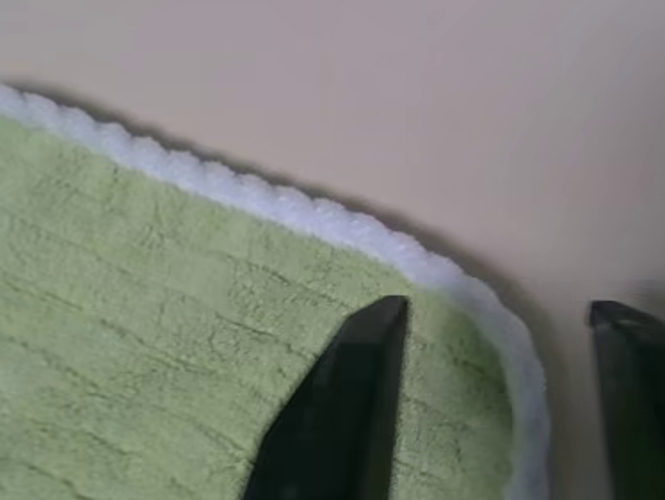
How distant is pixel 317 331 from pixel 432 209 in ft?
0.128

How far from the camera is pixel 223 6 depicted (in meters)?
0.181

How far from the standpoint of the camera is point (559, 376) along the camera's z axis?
150 mm

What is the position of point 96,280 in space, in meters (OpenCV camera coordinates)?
(-0.058, 0.008, 0.182)

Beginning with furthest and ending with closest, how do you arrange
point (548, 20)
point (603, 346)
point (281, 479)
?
point (548, 20)
point (603, 346)
point (281, 479)

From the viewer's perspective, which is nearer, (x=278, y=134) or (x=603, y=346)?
(x=603, y=346)

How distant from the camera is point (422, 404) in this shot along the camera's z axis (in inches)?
6.22

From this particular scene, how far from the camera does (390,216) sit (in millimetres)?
163

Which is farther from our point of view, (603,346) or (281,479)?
(603,346)

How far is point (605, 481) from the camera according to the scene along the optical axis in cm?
14.6

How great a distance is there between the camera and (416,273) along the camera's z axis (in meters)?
0.159

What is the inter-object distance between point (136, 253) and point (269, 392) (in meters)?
0.048

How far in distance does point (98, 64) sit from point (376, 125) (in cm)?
7.6

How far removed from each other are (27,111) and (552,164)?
13.3cm

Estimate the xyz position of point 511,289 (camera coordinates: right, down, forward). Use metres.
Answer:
(0.040, 0.009, 0.154)

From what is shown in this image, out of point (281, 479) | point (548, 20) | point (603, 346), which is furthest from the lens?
point (548, 20)

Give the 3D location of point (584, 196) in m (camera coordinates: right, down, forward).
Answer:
(0.056, -0.012, 0.151)

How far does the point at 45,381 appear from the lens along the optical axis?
18.5 cm

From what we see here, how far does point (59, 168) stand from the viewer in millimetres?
189

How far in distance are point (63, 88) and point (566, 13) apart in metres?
0.128

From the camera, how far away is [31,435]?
18.5cm

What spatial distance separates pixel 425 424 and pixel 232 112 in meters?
0.088

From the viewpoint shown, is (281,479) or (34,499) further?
(34,499)
